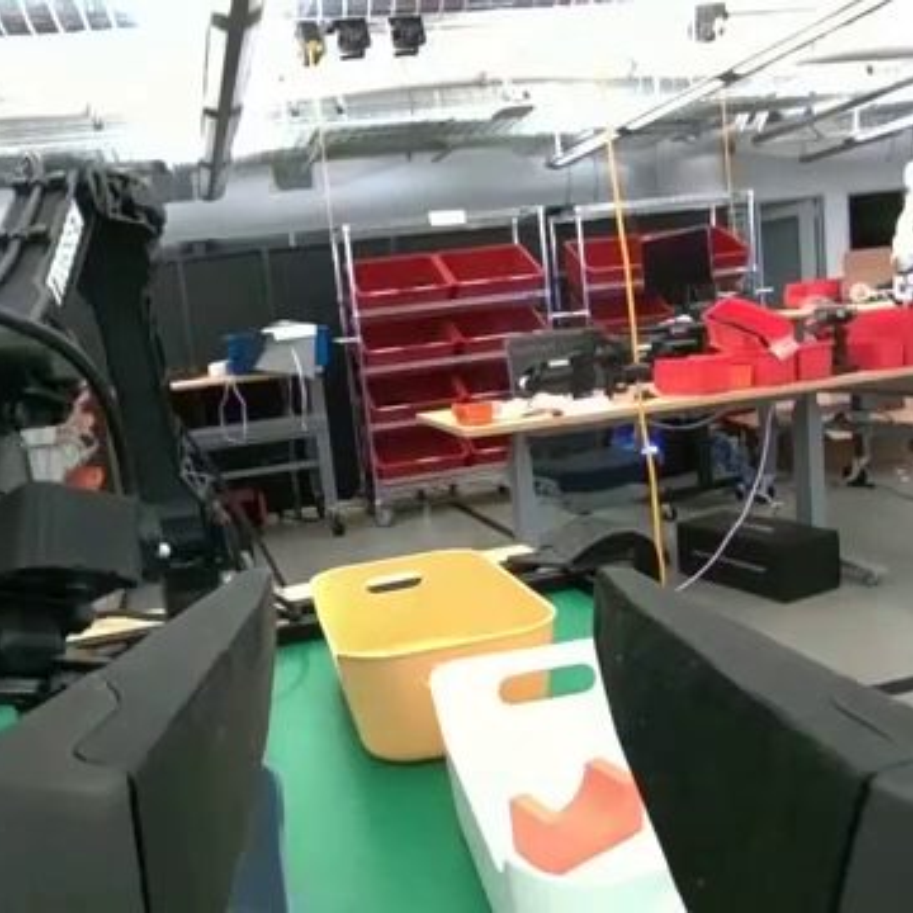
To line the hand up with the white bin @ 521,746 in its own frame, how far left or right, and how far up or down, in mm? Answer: Shift 77 mm to the right and 232 mm down.
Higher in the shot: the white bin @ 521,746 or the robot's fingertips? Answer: The robot's fingertips are higher in the shot.
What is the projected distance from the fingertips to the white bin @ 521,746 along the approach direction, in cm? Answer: 25 cm from the fingertips.
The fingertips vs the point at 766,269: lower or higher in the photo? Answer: The fingertips are lower in the photo.
